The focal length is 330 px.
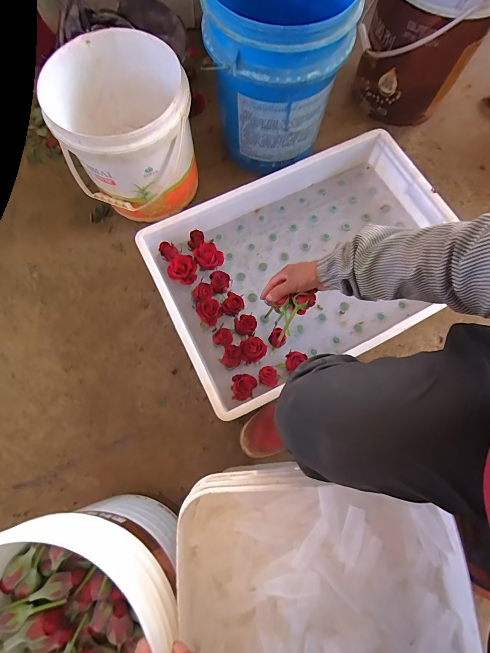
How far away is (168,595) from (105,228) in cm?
79.8

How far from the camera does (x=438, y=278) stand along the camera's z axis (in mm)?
390

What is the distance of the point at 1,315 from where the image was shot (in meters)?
0.796

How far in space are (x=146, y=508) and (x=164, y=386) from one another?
10.12 inches

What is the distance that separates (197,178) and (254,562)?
84.1 centimetres

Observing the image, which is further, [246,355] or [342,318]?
[342,318]

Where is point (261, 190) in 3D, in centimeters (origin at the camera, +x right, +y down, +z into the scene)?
(3.9, -31.4, 75.1)

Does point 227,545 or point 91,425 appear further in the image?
point 91,425

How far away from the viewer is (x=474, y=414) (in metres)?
0.310

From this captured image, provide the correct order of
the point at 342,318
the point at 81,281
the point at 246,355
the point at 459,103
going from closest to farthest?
the point at 246,355
the point at 342,318
the point at 81,281
the point at 459,103

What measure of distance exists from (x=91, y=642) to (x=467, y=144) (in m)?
1.455

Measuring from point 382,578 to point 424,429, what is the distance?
21.8 centimetres

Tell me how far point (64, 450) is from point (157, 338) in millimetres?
314

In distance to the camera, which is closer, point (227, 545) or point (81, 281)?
point (227, 545)

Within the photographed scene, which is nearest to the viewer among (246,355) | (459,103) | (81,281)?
(246,355)

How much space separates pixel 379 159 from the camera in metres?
0.803

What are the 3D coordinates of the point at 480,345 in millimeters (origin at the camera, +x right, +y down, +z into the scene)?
(252, 21, 350)

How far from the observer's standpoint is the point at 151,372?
736 mm

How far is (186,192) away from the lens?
2.778 feet

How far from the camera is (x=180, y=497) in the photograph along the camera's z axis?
681 millimetres

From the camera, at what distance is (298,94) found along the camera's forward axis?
668mm

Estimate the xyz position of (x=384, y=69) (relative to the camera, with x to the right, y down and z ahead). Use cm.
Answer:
(37.4, -69.0, 87.5)

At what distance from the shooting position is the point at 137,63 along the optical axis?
2.338 feet
